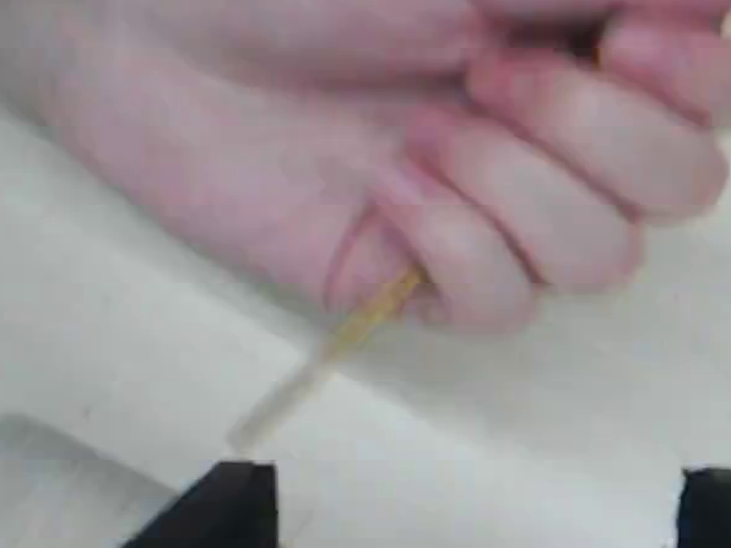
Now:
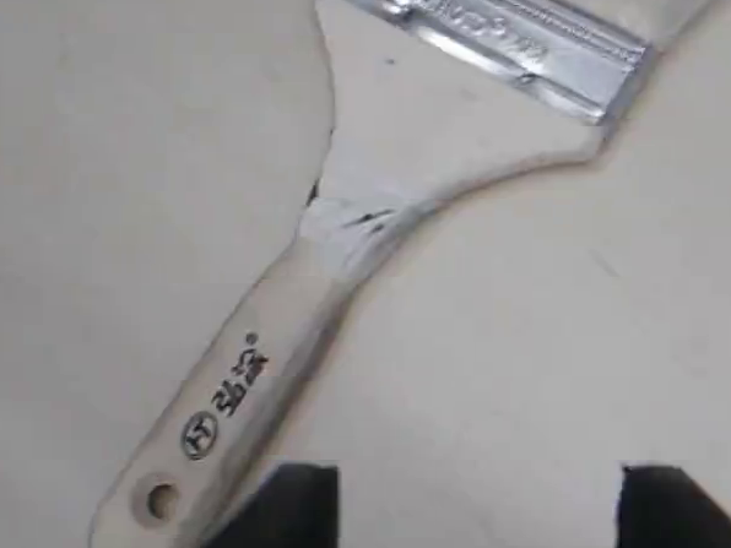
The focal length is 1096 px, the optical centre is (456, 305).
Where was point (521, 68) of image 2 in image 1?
out of view
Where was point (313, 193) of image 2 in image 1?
out of view
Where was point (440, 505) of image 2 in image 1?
out of view
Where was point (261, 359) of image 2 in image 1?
out of view
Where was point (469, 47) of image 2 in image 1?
out of view
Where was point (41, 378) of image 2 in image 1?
out of view
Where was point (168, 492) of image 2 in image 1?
out of view
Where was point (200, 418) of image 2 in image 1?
out of view
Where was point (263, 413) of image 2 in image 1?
out of view
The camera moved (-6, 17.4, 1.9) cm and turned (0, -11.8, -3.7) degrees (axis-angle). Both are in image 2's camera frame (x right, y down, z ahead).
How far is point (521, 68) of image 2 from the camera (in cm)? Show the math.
Match in image 1: out of view, so can't triangulate
Estimated depth: about 30.6 cm
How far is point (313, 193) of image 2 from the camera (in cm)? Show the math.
Match in image 1: out of view, so can't triangulate
Estimated depth: about 30.2 cm
